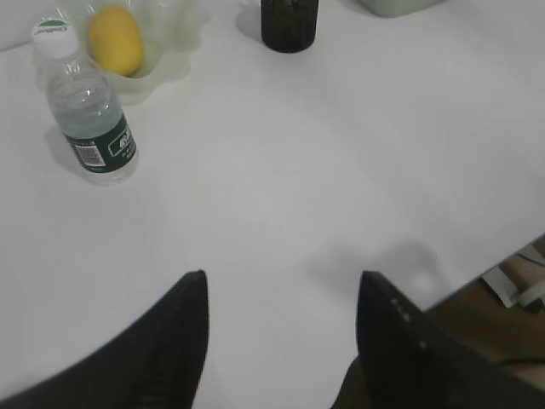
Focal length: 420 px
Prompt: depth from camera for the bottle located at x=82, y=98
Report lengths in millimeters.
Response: 369 millimeters, roughly.

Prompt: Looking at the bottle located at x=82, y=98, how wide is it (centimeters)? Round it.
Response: Roughly 6 centimeters.

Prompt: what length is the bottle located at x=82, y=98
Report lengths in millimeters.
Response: Looks like 169 millimeters.

